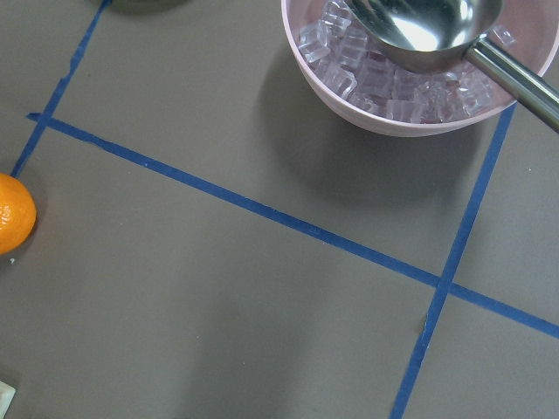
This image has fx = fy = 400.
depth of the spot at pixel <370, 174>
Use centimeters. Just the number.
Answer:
36.3
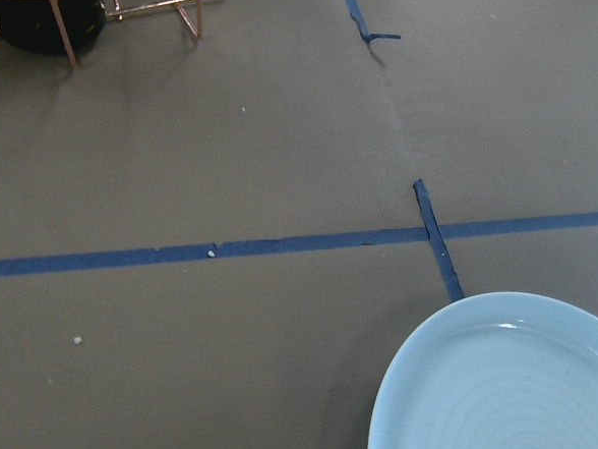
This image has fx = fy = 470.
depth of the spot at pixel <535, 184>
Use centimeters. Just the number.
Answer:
33.5
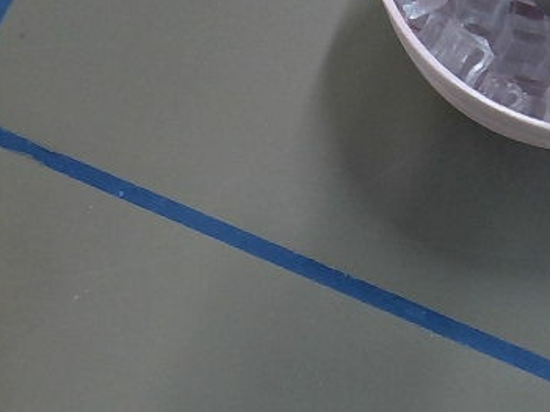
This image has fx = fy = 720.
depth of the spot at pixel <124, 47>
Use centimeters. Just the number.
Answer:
41.5
